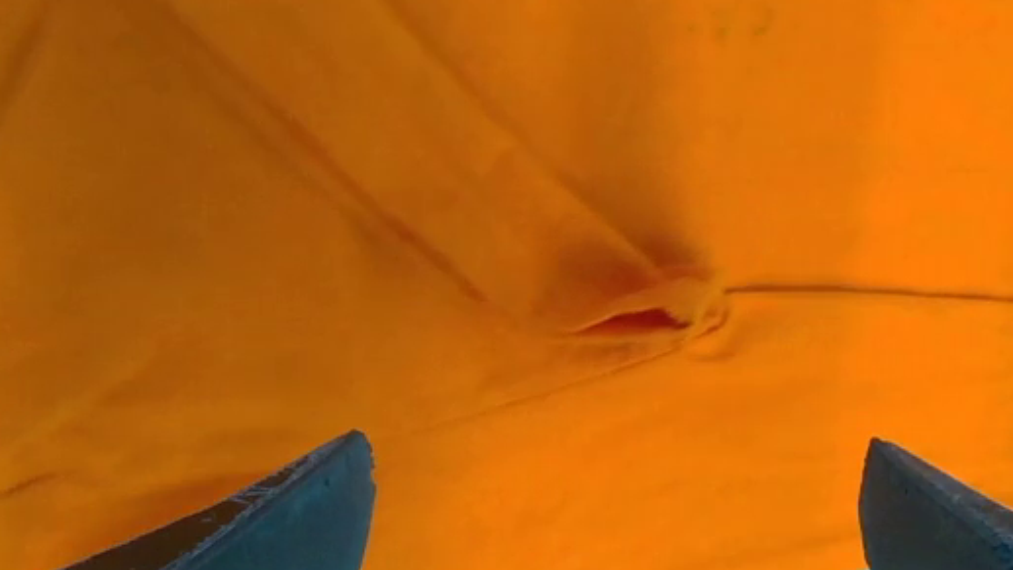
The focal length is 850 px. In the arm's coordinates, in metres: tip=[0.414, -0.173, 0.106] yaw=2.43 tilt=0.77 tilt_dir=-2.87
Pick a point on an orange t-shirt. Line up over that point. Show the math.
Orange t-shirt: pixel (631, 187)
Where the gripper would land: (453, 340)
Offset right in the picture ~ 0.053 m
Offset up in the picture ~ 0.039 m
Picture right, in the arm's axes = (cos(yaw), sin(yaw)) = (cos(2.43), sin(2.43)) = (-0.757, 0.653)
Picture up, in the arm's axes = (-sin(yaw), cos(yaw)) = (-0.653, -0.757)
Move = offset right * picture right + offset up * picture up = 0.053 * (-0.757, 0.653) + 0.039 * (-0.653, -0.757) = (-0.066, 0.005) m
Target = tip + move = (0.414, -0.173) + (-0.066, 0.005) = (0.348, -0.168) m
Length of the move = sqrt((-0.066)**2 + 0.005**2) = 0.066 m
Lined up before moving (within 0.02 m)? 0.066 >= 0.02, so no
